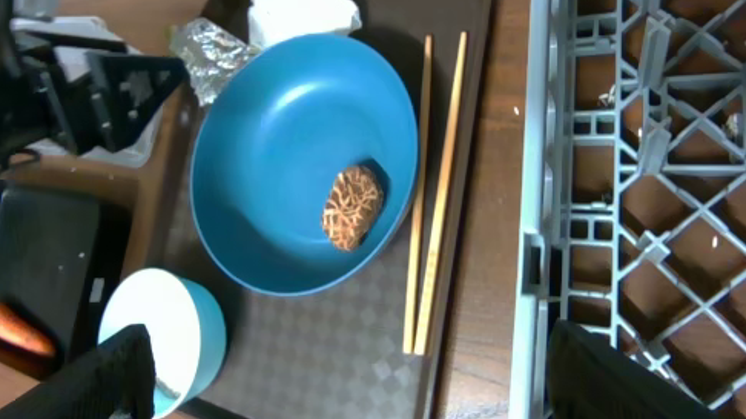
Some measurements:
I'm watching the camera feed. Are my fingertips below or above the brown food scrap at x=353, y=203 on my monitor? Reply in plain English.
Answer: The fingertips appear below the brown food scrap at x=353, y=203 in the shot.
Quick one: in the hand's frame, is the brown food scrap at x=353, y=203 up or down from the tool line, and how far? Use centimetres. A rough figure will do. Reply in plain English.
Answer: The TCP, moving up or down in gripper coordinates to center on the brown food scrap at x=353, y=203, needs to go 10cm down.
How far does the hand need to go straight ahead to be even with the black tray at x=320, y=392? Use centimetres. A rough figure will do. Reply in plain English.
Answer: The approach-axis offset between the TCP and the black tray at x=320, y=392 is 21cm.
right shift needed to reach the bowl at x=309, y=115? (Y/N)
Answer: N
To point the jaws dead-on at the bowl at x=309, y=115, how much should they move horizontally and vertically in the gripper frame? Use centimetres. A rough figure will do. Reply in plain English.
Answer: To center the bowl at x=309, y=115 on the tool axis, the gripper moves 4cm left and 6cm down.
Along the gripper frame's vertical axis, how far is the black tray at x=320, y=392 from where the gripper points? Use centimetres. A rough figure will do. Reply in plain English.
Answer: The up/down move of the end effector in its own frame that lines it up with the black tray at x=320, y=392 is 23cm down.
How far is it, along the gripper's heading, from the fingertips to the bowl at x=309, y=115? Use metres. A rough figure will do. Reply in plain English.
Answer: Along the tool axis, the bowl at x=309, y=115 sits beyond the tool tip by 0.35m.
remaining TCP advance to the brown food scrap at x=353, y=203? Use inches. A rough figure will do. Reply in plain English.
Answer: Measured along the approach axis, the fingertips are short of the brown food scrap at x=353, y=203 by 10in.
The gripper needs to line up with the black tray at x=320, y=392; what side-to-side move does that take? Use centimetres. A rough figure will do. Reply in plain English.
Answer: To be in line with the black tray at x=320, y=392, the fingertips should slide 3cm left.
